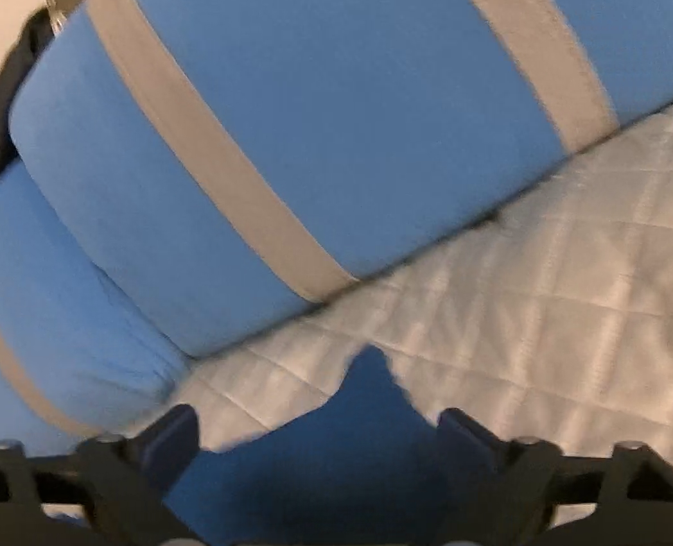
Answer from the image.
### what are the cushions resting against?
a pale quilted cover

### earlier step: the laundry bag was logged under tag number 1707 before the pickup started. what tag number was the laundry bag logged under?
the laundry bag was logged under tag number 1707.

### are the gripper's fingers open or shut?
open

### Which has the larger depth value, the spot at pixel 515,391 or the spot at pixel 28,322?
Looks like the spot at pixel 28,322.

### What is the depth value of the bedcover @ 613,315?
It's about 19.4 centimetres away.

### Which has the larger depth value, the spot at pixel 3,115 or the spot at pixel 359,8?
I think the spot at pixel 3,115.

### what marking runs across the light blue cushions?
beige stripes

